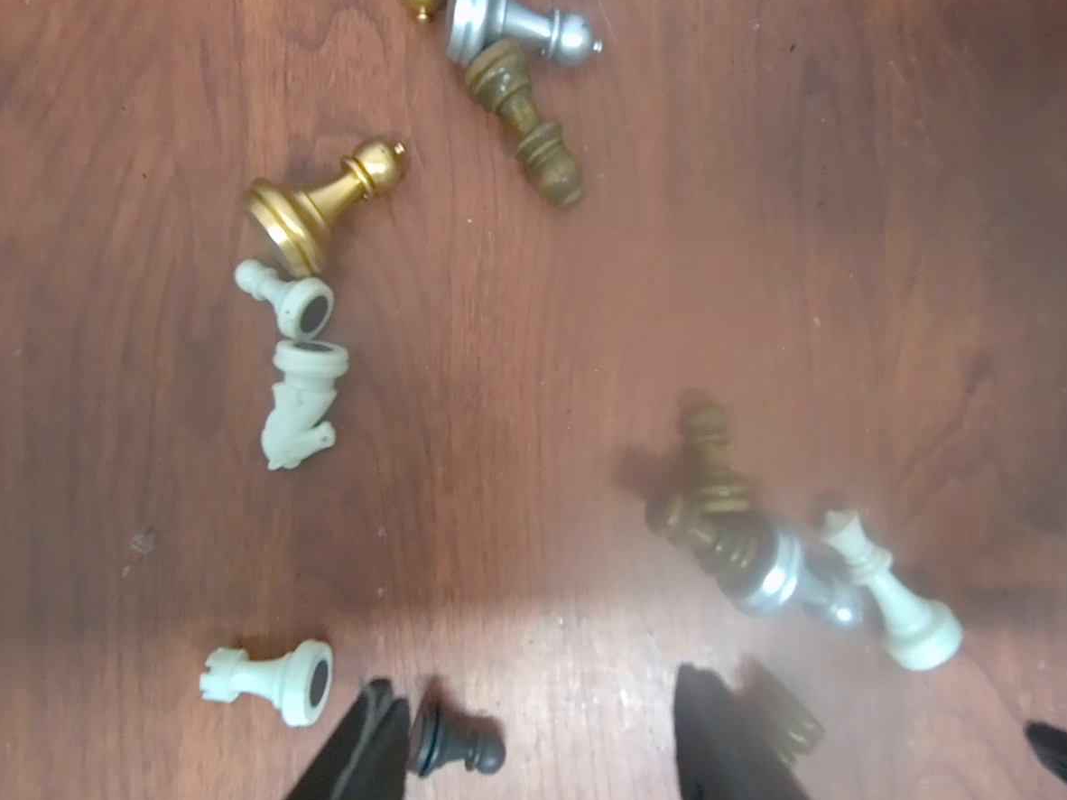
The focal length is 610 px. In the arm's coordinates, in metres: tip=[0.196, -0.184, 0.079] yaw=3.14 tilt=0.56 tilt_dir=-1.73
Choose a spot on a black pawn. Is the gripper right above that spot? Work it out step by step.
Black pawn: pixel (454, 743)
Where the gripper would land: (527, 558)
Gap right in the picture ≈ -0.020 m
Gap up in the picture ≈ -0.040 m
Picture right, in the arm's axes = (cos(yaw), sin(yaw)) = (cos(3.14), sin(3.14)) = (-1.000, 0.002)
Picture up, in the arm's axes = (-sin(yaw), cos(yaw)) = (-0.002, -1.000)
Move = gap right × picture right + gap up × picture up = -0.020 × (-1.000, 0.002) + (-0.040) × (-0.002, -1.000) = (0.020, 0.040) m
Goal = tip + move = (0.196, -0.184) + (0.020, 0.040) = (0.216, -0.144) m
Length of the move = √(0.020² + 0.040²) = 0.045 m
Lined up (within 0.02 m)? 0.045 ≥ 0.02, so no
